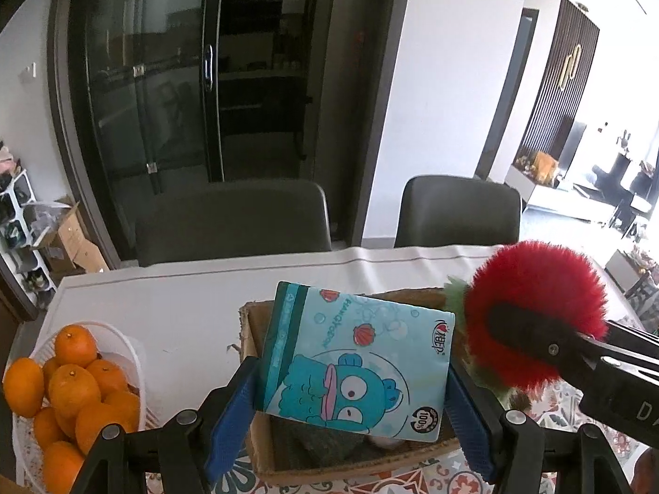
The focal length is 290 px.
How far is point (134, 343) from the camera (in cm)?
33.9
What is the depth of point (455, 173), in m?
1.402
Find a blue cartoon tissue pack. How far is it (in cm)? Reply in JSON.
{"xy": [352, 363], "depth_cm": 9.7}
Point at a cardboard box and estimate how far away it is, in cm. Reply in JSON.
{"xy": [261, 465], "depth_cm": 15.8}
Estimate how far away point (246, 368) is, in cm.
9.7
